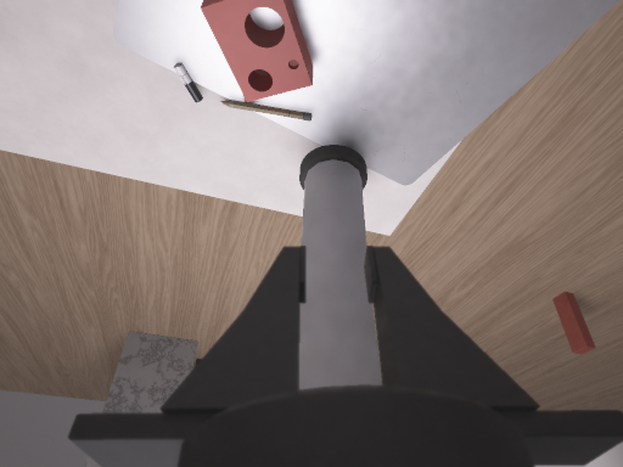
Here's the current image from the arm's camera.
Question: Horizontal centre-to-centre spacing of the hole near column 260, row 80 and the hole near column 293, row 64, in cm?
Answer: 3.8

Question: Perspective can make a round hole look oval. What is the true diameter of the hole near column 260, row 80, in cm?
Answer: 2.5

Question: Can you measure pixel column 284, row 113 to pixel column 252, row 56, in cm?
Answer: 9.0

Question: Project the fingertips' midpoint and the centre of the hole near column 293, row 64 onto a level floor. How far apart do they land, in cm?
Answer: 9.5

